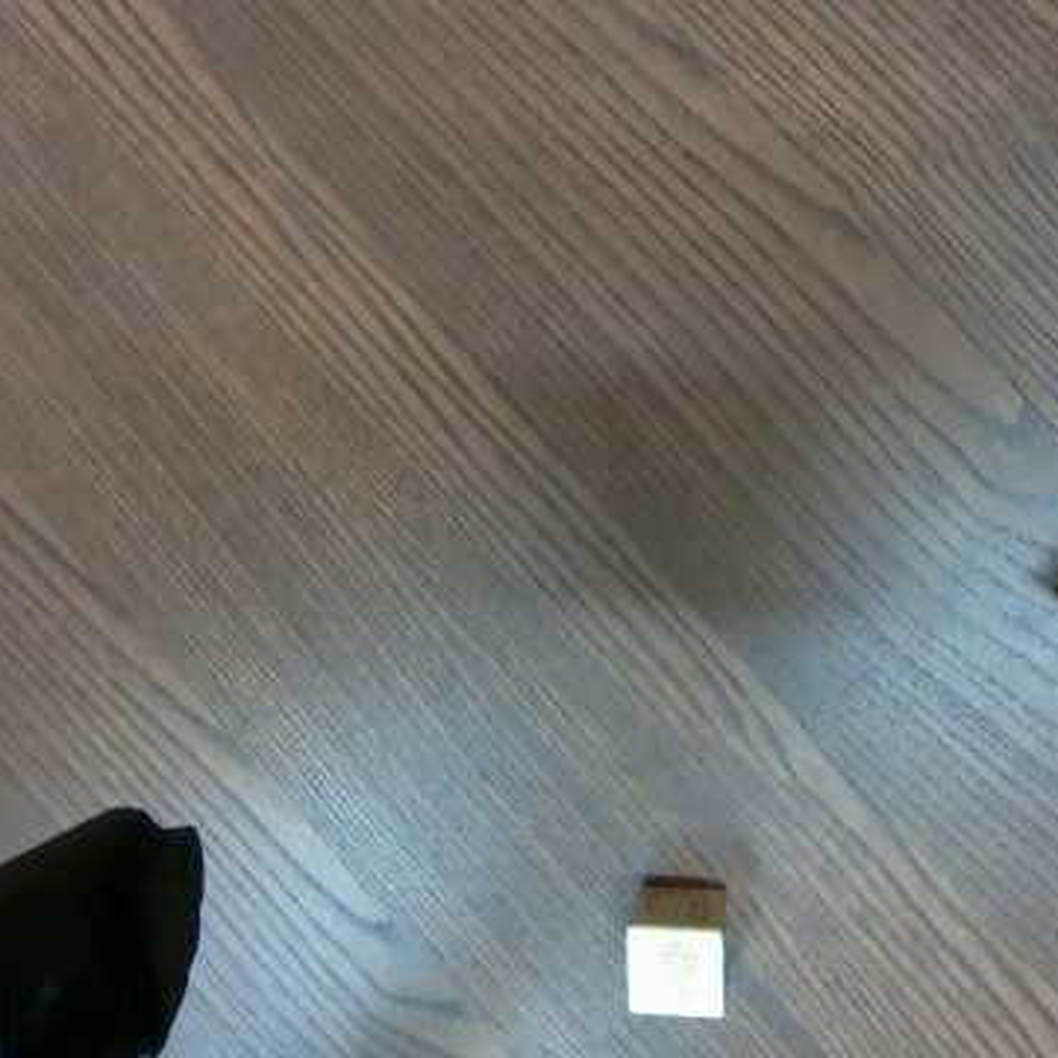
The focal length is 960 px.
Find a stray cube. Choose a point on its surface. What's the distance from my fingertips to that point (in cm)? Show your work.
Where the fingertips would meet: pixel (626, 868), depth ≈ 9.5 cm
Stray cube: pixel (674, 938), depth ≈ 30.1 cm
Forward = object depth - fingertip depth = 30.1 - 9.5 = 20.6 cm
Right of the fingertips ≈ 1.3 cm
Down from the fingertips ≈ 9.5 cm
Distance = √(forward² + right² + down²) = √(20.6² + 1.3² + 9.5²) = 22.7 cm
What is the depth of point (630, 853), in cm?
33.0
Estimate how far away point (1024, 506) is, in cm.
30.0
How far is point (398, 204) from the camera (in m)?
0.322
